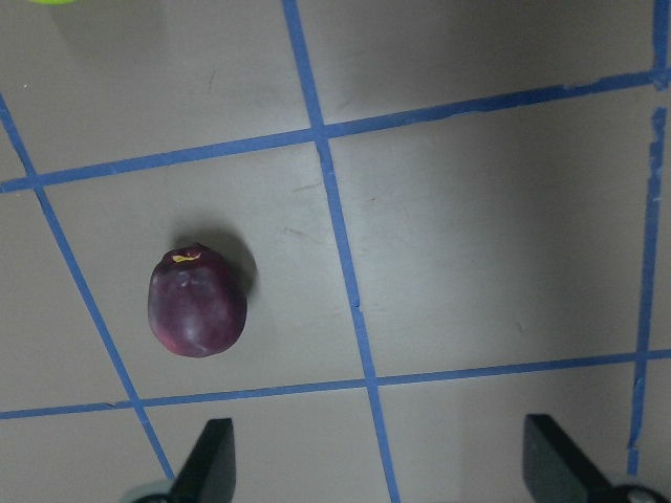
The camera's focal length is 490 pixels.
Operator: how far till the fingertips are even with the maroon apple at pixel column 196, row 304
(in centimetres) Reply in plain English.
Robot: The remaining forward travel before the fingers are even with the maroon apple at pixel column 196, row 304 is 20.6 centimetres.
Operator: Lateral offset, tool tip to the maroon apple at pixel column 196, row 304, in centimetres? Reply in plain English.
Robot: I need to move sideways to line up with the maroon apple at pixel column 196, row 304, and the move is 12.1 centimetres to the left.
